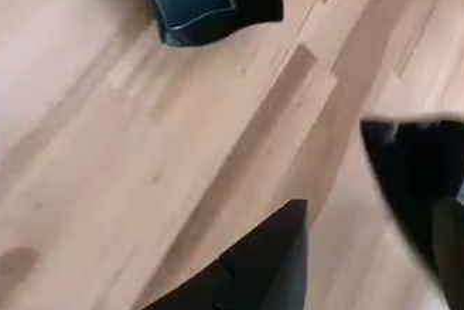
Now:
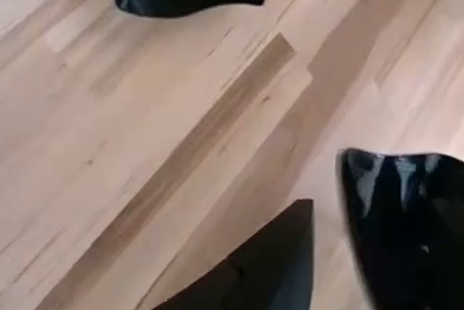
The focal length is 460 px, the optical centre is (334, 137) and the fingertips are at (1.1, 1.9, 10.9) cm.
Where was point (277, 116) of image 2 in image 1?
[311, 118]
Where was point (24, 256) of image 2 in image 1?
[117, 262]
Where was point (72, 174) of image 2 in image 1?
[144, 190]
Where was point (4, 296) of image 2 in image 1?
[107, 297]
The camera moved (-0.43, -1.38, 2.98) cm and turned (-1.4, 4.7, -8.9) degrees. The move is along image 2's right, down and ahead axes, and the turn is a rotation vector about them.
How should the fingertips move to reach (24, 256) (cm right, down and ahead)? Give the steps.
In image 1: (117, 262)
Lens distortion: small
Without the rotation = (117, 262) rotated by (1.4, -4.7, 8.9) degrees = (54, 216)
Disparity in y = 216 - 256 = -40 px
Pixels from centre = 216 - 137 = 79 px
Depth = (focal length * move down - pixels from centre * move ahead) / disparity = (460 * (-1.38) - 79 * 2.98) / (-40) = (-634.8 - 235.42) / (-40) = -870.22 / (-40) = 21.8 cm
Right of the camera ~ -14.9 cm
Down from the camera ~ 5.7 cm
Offset = (right, down, depth) - fingertips = (-14.9, 5.7, 21.8) - (1.1, 1.9, 10.9) = (-16.0, 3.8, 10.9) cm
Between the fingers? no
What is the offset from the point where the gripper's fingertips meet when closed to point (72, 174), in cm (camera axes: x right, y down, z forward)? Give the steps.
In image 1: (144, 190)
Lens distortion: small
Without the rotation = (144, 190) rotated by (1.4, -4.7, 8.9) degrees = (93, 146)
Disparity in y = 146 - 174 = -28 px
Pixels from centre = 146 - 137 = 9 px
Depth = (focal length * move down - pixels from centre * move ahead) / disparity = (460 * (-1.38) - 9 * 2.98) / (-28) = (-634.8 - 26.82) / (-28) = -661.62 / (-28) = 23.6 cm
Right of the camera ~ -13.6 cm
Down from the camera ~ 1.9 cm
Offset = (right, down, depth) - fingertips = (-13.6, 1.9, 23.6) - (1.1, 1.9, 10.9) = (-14.7, 0.0, 12.7) cm
Between the fingers? no
